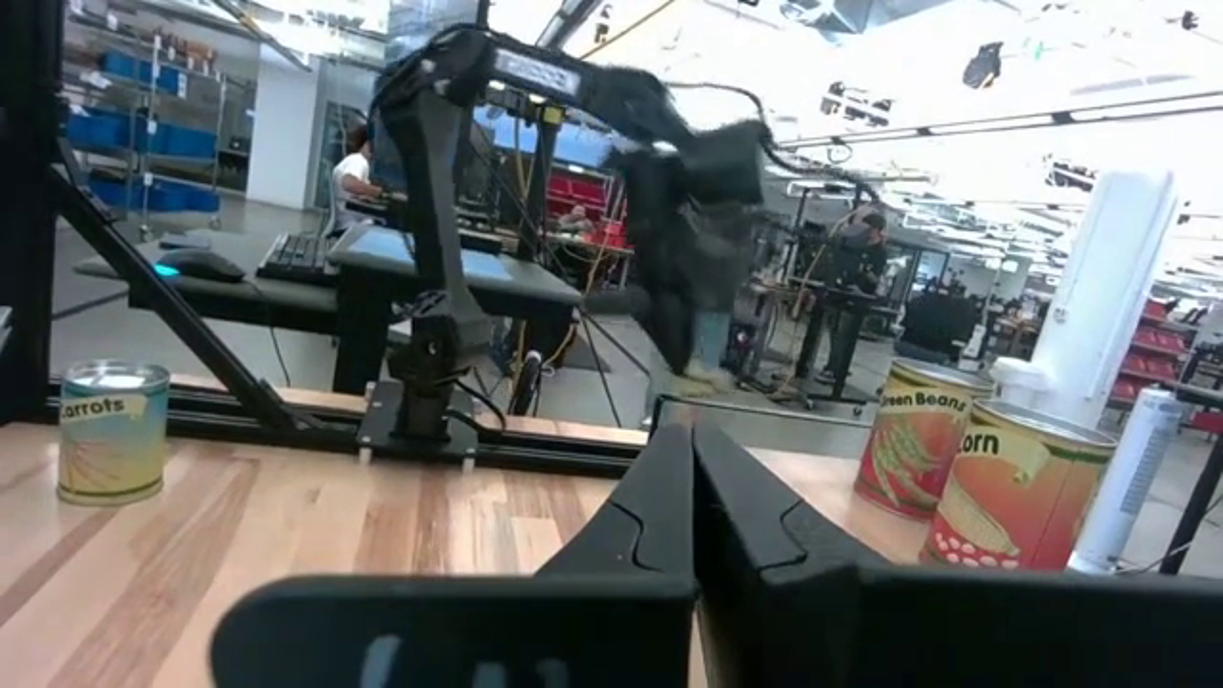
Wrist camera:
### Length of the can seen at (111, 390)? Use a full sentence.
The real-world length of the can seen at (111, 390) comes to approximately 4.6 in.

### What's the distance from my viewpoint to the can seen at (111, 390)? Use a full sentence.
From where the picture was taken, the can seen at (111, 390) is about 18.7 in away.

